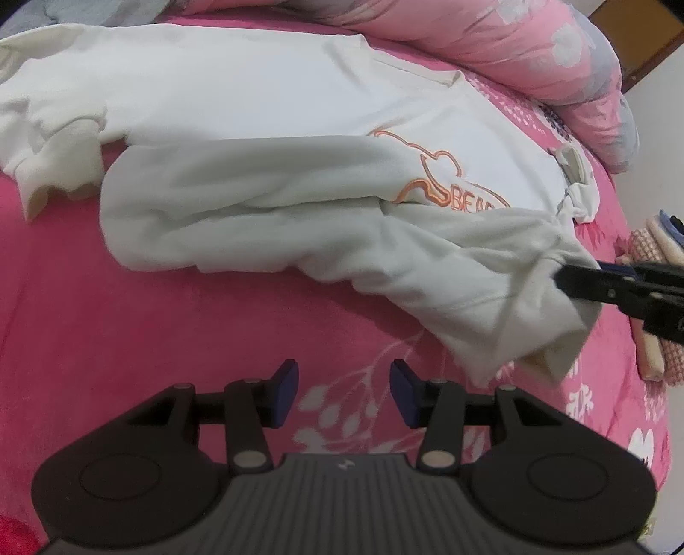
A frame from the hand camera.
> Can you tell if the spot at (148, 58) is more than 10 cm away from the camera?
yes
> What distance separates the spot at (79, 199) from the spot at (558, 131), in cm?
around 83.2 cm
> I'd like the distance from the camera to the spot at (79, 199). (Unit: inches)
around 6.0 in
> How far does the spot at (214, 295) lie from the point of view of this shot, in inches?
around 6.7 in
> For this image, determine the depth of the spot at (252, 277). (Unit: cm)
around 18.3 cm
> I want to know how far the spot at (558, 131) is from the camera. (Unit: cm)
around 54.2 cm
